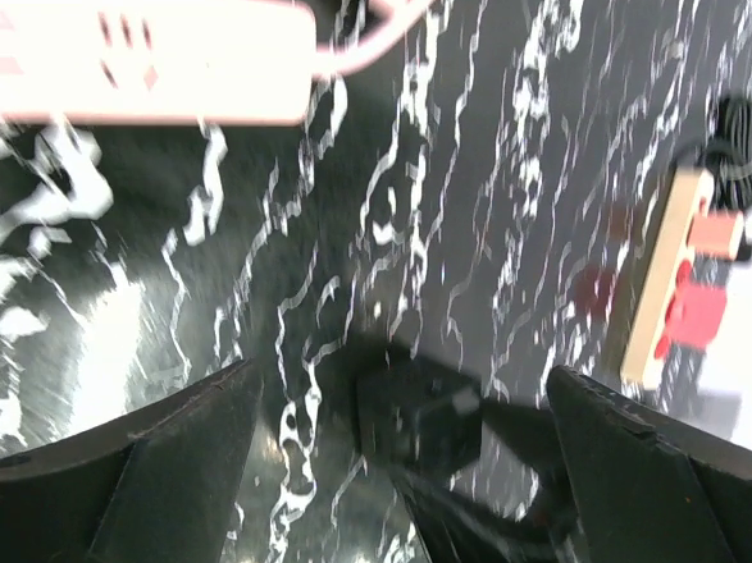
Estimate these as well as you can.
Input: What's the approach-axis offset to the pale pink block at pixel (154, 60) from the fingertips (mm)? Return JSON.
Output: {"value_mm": 101}
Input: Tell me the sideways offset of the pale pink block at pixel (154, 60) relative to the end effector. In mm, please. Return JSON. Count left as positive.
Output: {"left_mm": 92}
